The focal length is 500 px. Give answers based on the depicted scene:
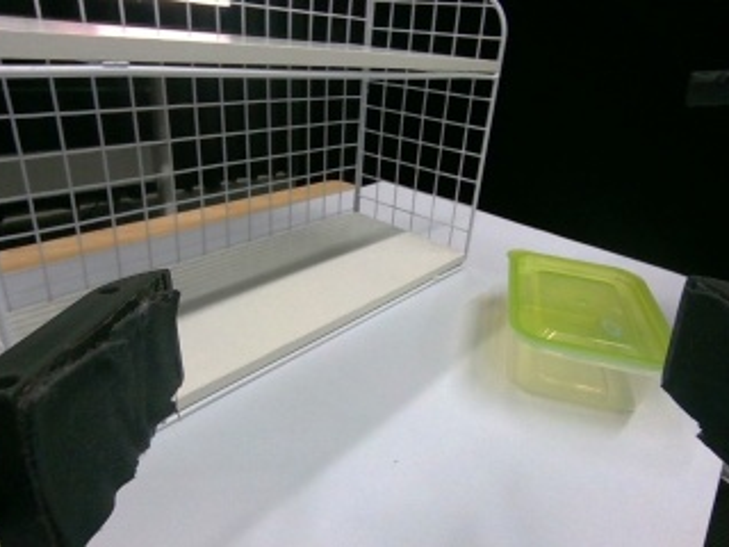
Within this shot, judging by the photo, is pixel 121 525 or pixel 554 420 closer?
pixel 121 525

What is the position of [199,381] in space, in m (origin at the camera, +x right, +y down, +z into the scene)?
(-0.099, 0.065, 0.298)

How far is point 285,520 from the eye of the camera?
0.777 feet

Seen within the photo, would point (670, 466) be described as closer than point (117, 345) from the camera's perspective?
No

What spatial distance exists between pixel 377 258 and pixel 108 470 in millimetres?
416

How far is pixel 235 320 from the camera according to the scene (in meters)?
0.363

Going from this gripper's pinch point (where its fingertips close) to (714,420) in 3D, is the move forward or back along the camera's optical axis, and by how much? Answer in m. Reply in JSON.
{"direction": "back", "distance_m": 0.034}

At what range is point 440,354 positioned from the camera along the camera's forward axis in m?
0.371

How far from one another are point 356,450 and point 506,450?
89 millimetres

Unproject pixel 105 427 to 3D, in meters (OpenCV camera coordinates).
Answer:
(-0.035, 0.021, 0.068)

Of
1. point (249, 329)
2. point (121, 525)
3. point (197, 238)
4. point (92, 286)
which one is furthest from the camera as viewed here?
point (197, 238)

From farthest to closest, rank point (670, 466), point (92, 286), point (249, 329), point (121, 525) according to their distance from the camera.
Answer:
1. point (92, 286)
2. point (249, 329)
3. point (670, 466)
4. point (121, 525)

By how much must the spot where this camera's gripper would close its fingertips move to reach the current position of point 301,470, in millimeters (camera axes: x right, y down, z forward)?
(-46, 98, 151)

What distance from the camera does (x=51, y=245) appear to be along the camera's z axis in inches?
18.16

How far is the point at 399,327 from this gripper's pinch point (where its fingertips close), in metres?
0.291

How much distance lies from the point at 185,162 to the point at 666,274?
1.782ft

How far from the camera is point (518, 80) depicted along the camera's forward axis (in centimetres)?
76.9

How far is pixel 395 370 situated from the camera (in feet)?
1.147

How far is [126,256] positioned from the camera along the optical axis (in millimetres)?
453

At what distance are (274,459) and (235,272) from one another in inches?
7.83

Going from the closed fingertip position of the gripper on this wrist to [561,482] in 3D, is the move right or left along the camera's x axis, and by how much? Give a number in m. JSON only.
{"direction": "right", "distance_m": 0.097}

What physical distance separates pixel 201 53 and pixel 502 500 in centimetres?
26.5

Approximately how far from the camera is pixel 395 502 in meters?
0.250

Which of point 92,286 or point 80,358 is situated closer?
point 80,358

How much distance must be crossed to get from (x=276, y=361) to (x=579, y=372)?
221 mm

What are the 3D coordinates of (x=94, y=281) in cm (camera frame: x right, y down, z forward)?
(-22.0, 0.6, 40.7)

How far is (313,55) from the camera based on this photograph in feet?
0.913
